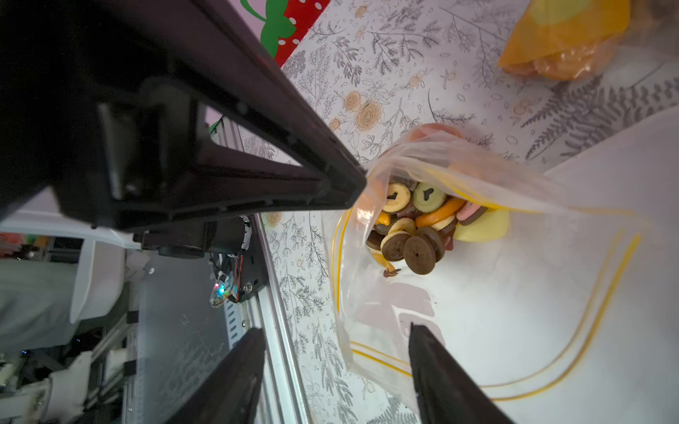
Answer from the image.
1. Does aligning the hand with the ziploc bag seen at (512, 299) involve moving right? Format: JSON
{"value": true}
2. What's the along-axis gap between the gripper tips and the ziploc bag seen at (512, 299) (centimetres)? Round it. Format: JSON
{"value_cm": 8}
